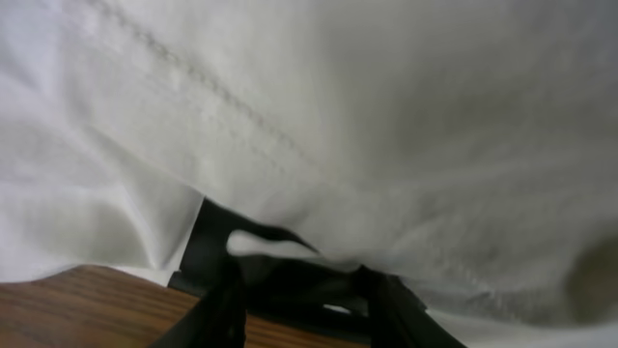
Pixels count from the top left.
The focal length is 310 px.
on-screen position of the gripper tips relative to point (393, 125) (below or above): below
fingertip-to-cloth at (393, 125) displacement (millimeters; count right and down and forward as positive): 21, -50, 1
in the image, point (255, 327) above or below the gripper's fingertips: below
